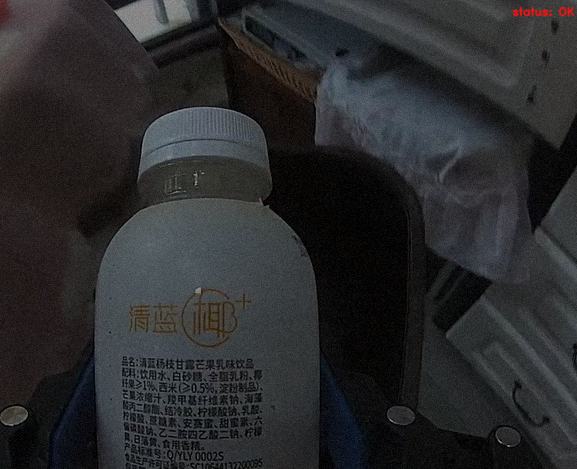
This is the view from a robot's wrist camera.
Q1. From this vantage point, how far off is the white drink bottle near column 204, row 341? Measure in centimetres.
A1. Roughly 7.9 centimetres.

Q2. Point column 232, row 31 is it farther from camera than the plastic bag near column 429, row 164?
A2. Yes.

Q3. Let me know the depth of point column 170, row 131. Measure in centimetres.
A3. Roughly 10.6 centimetres.

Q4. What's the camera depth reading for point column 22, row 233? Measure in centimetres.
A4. Roughly 12.7 centimetres.

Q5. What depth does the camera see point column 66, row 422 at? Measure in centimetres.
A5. Roughly 6.6 centimetres.

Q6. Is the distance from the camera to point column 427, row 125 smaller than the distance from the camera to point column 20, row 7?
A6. No.

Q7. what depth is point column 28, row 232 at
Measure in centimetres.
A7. Roughly 13.0 centimetres.

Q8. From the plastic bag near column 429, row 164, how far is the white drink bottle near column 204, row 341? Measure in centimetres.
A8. Roughly 45.9 centimetres.

